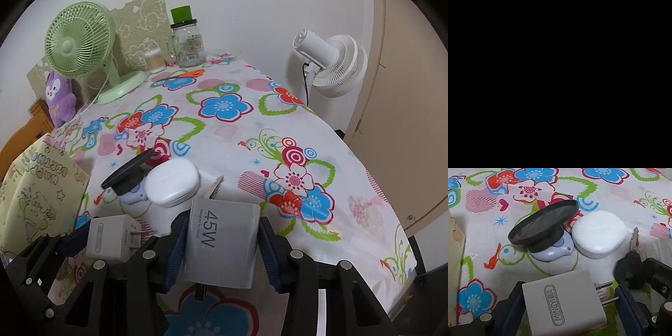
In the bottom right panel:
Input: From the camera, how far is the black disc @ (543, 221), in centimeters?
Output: 15.1 centimeters
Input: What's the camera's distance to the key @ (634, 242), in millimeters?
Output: 166 millimeters
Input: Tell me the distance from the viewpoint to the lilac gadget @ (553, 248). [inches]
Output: 5.9 inches
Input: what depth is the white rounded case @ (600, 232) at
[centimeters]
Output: 15.0 centimeters
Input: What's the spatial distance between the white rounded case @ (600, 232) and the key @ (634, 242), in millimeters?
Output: 43 millimeters
